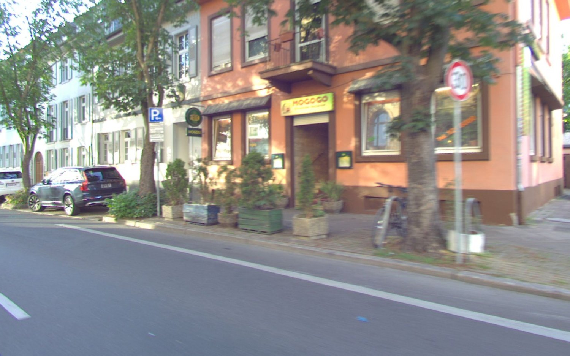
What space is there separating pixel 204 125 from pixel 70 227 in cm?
661

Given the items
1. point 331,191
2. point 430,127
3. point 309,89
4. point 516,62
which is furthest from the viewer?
point 309,89

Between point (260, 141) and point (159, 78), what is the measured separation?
158 inches

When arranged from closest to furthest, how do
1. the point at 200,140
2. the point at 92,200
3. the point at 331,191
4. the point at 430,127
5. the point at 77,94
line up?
the point at 430,127, the point at 331,191, the point at 92,200, the point at 200,140, the point at 77,94

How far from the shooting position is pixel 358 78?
10.8 meters

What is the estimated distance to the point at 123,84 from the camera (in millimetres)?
10574

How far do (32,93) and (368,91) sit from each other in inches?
654

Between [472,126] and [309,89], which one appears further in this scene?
[309,89]

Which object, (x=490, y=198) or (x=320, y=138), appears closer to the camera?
(x=490, y=198)

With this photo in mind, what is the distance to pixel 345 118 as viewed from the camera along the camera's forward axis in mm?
11199

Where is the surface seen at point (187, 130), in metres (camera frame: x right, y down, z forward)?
(-3.87, -1.85, 14.99)

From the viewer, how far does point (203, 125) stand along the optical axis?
1562 centimetres

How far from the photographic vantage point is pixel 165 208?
10796mm

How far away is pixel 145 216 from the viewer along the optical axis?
11.4m

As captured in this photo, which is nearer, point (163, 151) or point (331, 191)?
point (331, 191)

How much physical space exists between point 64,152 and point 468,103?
26.0 metres

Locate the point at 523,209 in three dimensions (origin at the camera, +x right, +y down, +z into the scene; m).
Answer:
(5.32, 0.69, 8.51)

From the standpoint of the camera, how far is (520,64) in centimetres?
844

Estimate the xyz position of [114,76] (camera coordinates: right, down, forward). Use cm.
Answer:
(-482, -279, 1054)

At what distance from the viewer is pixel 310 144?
13.4m

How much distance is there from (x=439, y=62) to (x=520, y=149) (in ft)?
12.3

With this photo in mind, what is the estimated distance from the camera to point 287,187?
1263 cm

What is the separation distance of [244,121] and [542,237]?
9807mm
